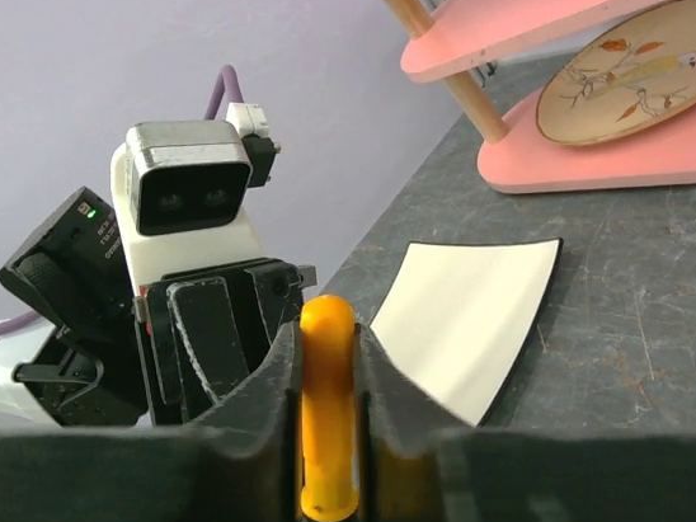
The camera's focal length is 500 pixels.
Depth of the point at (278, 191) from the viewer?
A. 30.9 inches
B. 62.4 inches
A
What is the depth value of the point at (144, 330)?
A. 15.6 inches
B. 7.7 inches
B
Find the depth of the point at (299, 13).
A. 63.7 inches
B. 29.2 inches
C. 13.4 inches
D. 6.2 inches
B
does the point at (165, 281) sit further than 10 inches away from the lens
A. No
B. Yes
A
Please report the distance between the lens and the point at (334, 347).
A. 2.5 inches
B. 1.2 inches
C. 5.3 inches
C
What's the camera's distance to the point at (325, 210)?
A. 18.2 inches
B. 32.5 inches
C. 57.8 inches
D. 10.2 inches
B
